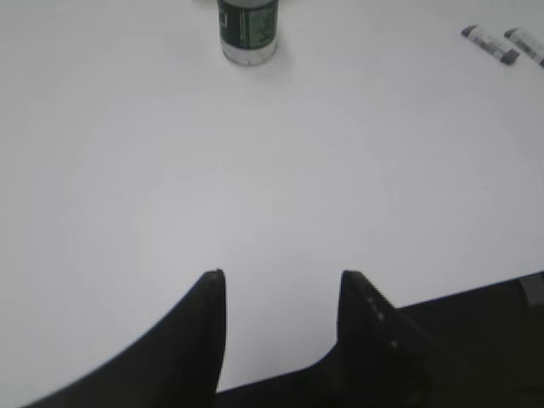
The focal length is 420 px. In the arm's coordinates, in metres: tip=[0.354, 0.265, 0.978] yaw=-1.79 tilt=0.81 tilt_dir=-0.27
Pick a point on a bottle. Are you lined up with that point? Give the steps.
Bottle: pixel (248, 21)
Where the gripper would land if it went straight down: (259, 354)
Offset right in the picture ≈ -0.017 m
Offset up in the picture ≈ 0.280 m
Picture right, in the arm's axes = (cos(yaw), sin(yaw)) = (cos(-1.79), sin(-1.79)) = (-0.217, -0.976)
Picture up, in the arm's axes = (-sin(yaw), cos(yaw)) = (0.976, -0.217)
Move = offset right * picture right + offset up * picture up = -0.017 * (-0.217, -0.976) + 0.280 * (0.976, -0.217) = (0.277, -0.044) m
Target = tip + move = (0.354, 0.265) + (0.277, -0.044) = (0.631, 0.221) m
Length of the move = sqrt(0.277^2 + (-0.044)^2) = 0.280 m
Lined up (within 0.02 m)? 0.280 >= 0.02, so no
